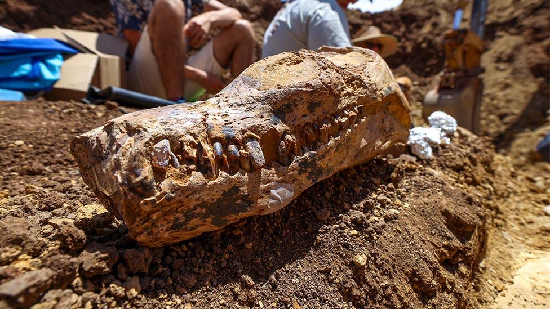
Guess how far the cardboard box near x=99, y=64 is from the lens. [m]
About 2.095 meters.
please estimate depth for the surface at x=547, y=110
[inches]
I'd say 124.6 inches.
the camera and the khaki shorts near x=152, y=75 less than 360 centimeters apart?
Yes.
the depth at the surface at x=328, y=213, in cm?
Estimated at 124.1 centimeters.
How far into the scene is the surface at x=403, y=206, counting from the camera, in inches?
It's about 53.4 inches away.
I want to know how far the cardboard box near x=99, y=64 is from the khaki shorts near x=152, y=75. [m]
Close to 0.234 meters.
